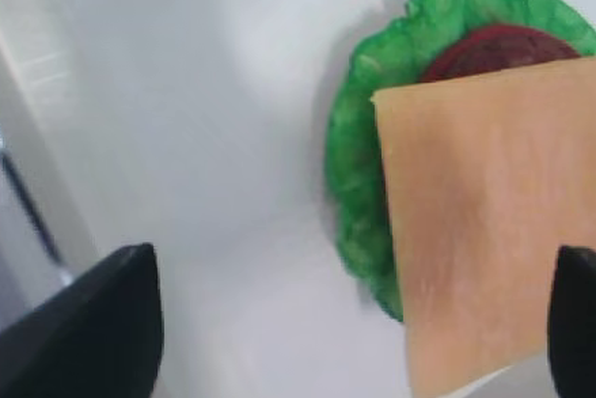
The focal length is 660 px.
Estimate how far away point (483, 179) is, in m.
0.177
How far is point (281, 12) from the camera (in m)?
0.201
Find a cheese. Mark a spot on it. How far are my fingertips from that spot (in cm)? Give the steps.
Where the fingertips would meet: pixel (355, 271), depth ≈ 12.1 cm
Cheese: pixel (513, 215), depth ≈ 18.3 cm
Forward = object depth - fingertip depth = 18.3 - 12.1 = 6.2 cm
Right of the fingertips ≈ 4.4 cm
Down from the fingertips ≈ -0.1 cm
Distance = sqrt(forward^2 + right^2 + down^2) = sqrt(6.2^2 + 4.4^2 + (-0.1)^2) = 7.6 cm
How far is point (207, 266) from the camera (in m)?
0.203
